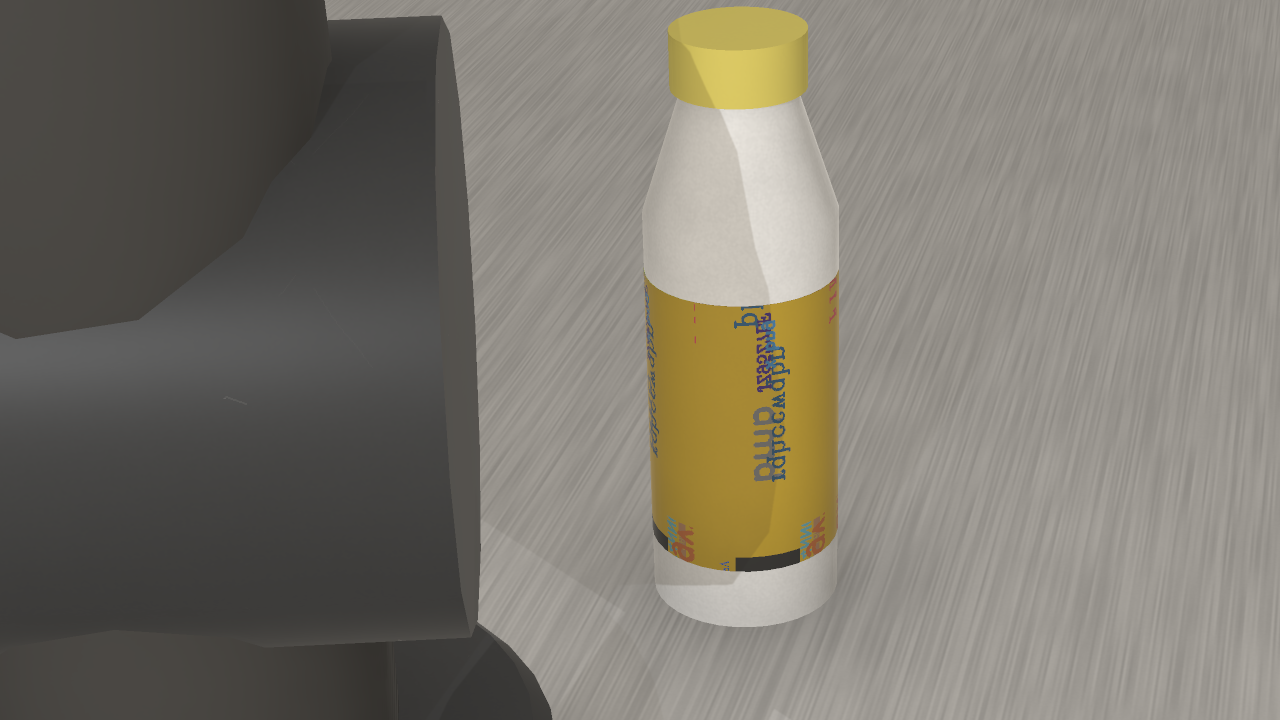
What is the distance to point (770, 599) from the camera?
533 mm

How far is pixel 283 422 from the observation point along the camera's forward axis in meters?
0.353

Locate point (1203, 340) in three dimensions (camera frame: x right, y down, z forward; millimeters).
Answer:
(161, -6, 663)

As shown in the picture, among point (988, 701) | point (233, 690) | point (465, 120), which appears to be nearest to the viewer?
point (233, 690)

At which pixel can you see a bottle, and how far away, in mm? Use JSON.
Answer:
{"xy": [742, 328], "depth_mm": 502}

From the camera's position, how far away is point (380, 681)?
16.65 inches

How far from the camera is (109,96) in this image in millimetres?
326

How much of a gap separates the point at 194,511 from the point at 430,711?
10.5 cm

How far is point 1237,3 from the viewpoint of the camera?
94.2 centimetres

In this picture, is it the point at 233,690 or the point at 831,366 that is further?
the point at 831,366

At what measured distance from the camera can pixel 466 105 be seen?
862 millimetres

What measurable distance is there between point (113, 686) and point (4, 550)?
0.036 metres

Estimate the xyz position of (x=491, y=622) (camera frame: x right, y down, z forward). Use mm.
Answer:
(-35, 61, 541)

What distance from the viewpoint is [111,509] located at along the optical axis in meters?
0.357

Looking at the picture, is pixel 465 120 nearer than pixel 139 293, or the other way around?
pixel 139 293

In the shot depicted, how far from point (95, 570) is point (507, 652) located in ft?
0.397

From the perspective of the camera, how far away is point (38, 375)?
35.0 centimetres

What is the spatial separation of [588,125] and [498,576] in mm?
311
